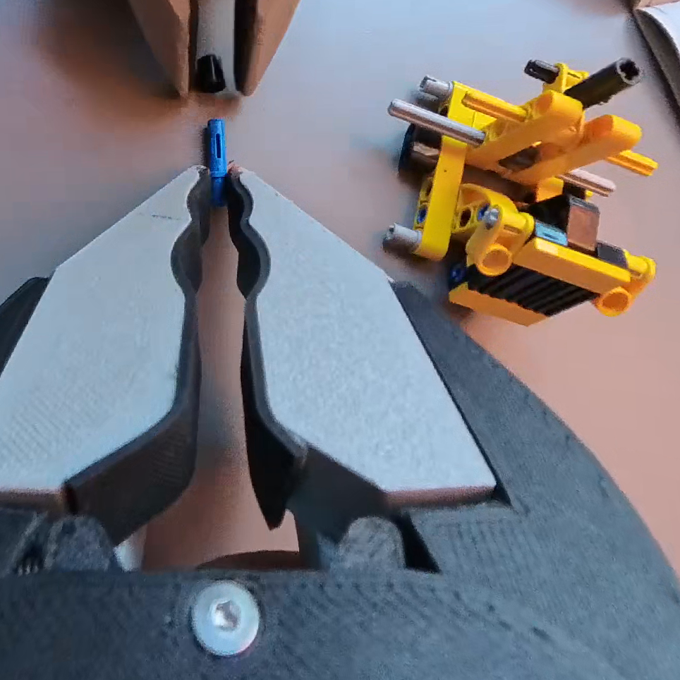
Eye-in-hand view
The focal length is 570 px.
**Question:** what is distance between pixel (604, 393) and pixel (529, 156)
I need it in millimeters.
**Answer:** ~73 millimeters.

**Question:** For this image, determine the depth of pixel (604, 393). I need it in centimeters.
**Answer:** ~19.1 centimeters.

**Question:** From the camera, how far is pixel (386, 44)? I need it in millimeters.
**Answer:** ~168 millimeters.

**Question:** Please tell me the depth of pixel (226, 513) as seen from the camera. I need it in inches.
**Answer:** ~5.8 inches.

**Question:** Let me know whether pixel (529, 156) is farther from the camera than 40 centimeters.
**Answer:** No.

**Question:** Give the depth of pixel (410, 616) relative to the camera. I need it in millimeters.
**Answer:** ~58 millimeters.

